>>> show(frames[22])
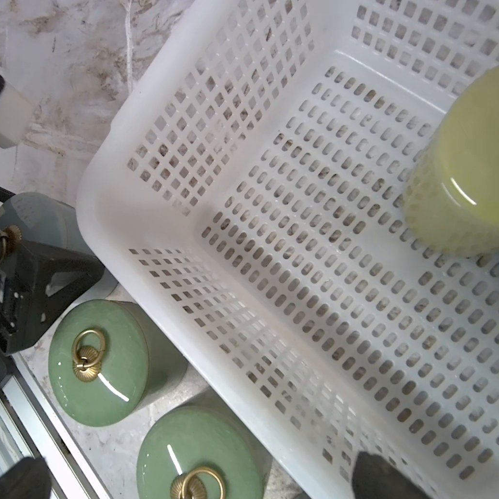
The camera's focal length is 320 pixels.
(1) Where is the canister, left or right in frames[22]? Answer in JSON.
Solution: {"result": "left"}
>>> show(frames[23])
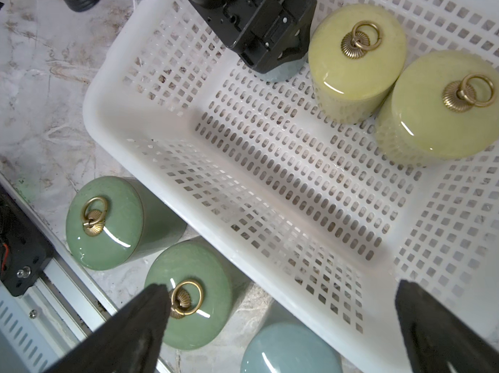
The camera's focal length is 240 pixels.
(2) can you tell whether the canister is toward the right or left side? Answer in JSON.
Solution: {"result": "right"}
